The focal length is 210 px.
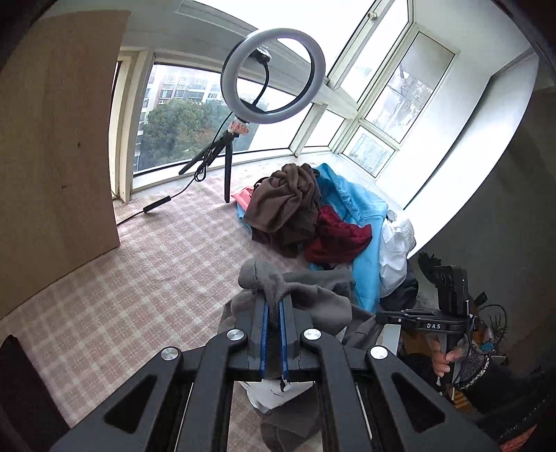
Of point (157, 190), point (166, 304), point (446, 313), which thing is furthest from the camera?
point (157, 190)

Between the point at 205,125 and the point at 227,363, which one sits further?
the point at 205,125

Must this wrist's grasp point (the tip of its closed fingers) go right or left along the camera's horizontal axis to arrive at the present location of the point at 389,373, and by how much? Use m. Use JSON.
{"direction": "right", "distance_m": 0.039}

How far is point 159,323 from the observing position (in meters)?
0.285

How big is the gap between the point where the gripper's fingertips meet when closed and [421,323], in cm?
24.5

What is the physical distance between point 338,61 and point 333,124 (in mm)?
655

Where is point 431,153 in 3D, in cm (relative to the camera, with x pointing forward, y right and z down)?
(128.9, 126.0, -66.0)

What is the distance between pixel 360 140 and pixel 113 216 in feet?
6.406

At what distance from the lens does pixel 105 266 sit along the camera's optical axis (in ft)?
0.970

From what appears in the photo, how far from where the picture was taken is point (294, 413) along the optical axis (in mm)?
258

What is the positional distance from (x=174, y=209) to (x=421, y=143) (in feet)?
6.098

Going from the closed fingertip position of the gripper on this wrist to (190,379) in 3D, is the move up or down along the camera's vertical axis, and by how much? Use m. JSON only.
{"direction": "down", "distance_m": 0.019}

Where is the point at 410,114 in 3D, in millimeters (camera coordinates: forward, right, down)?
(1375, 1195, -1063)

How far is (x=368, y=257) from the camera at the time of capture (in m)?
0.498

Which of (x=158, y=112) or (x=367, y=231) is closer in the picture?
(x=158, y=112)

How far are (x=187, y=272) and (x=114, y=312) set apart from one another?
0.160 meters

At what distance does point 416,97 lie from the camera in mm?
1276

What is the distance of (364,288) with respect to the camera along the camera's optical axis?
17.76 inches

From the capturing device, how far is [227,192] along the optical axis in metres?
0.567

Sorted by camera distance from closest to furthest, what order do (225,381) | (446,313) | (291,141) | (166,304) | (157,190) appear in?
(225,381)
(446,313)
(166,304)
(157,190)
(291,141)

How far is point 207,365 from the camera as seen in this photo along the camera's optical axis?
61 millimetres

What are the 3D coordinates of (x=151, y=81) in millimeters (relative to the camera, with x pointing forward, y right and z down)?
(311, -266, -328)

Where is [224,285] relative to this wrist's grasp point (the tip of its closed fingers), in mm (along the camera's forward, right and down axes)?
(265, -97, 63)

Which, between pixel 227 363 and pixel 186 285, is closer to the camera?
pixel 227 363

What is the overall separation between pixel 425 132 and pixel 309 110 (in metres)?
1.167

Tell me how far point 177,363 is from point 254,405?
28.4 cm

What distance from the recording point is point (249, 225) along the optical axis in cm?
53.4
